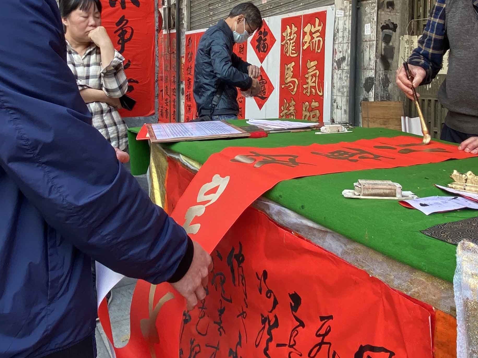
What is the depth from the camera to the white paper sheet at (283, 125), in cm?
268.6
